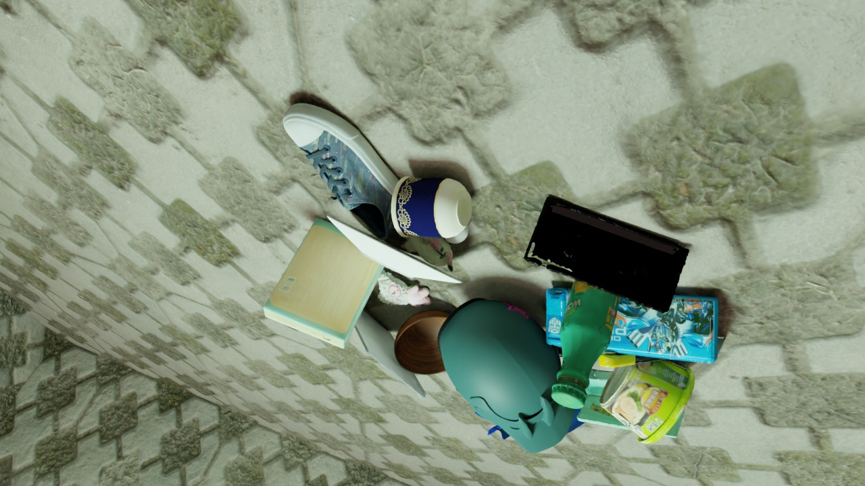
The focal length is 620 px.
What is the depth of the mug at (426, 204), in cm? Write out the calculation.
Edge pixels: (390, 208), (472, 208)
Physical span ~ 11.3 cm
Apparent span = 472 - 390 = 82 px
Distance = focal length * physical span / apparent span = 620 * 11.3 / 82 = 85.4 cm
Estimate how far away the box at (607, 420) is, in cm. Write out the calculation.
Edge pixels: (587, 389), (683, 420)
Physical span ~ 18.4 cm
Apparent span = sqrt((683 - 587)**2 + (420 - 389)**2) = 101 px
Distance = focal length * physical span / apparent span = 620 * 18.4 / 101 = 113.0 cm
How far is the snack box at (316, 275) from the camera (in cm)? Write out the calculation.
Edge pixels: (335, 226), (284, 325)
Physical span ~ 18.7 cm
Apparent span = sqrt((335 - 284)**2 + (325 - 226)**2) = 111 px
Distance = focal length * physical span / apparent span = 620 * 18.7 / 111 = 104.5 cm
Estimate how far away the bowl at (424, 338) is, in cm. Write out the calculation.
Edge pixels: (423, 310), (423, 374)
Physical span ~ 12.5 cm
Apparent span = 374 - 310 = 64 px
Distance = focal length * physical span / apparent span = 620 * 12.5 / 64 = 121.1 cm
